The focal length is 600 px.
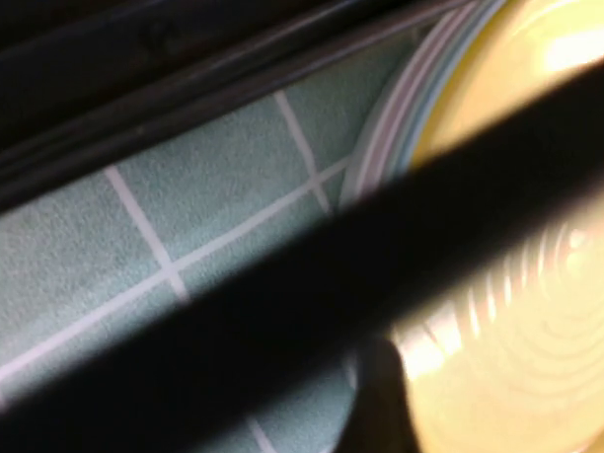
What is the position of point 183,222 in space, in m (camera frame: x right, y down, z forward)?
(-0.032, -0.001, 0.164)

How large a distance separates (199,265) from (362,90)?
7.5 centimetres

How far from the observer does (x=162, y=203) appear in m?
0.160

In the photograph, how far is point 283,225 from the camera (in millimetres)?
179

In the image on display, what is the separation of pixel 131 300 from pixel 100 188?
3.0 cm

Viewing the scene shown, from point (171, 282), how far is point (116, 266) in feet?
0.050

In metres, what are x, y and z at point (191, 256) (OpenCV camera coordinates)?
(-0.030, 0.008, 0.166)

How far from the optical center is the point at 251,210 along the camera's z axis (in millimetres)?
173

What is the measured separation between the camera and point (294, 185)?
0.179m

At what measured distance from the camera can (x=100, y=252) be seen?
15.4 cm

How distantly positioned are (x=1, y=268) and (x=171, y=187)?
0.045 m

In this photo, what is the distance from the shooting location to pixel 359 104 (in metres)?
0.189

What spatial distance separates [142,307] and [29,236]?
0.033m

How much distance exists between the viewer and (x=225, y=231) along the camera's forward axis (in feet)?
0.558

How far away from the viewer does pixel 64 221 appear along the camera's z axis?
0.149 metres

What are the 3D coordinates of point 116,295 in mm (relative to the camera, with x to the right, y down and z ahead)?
(-48, 18, 157)

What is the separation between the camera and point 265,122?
0.173 meters

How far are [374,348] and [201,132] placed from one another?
0.271ft
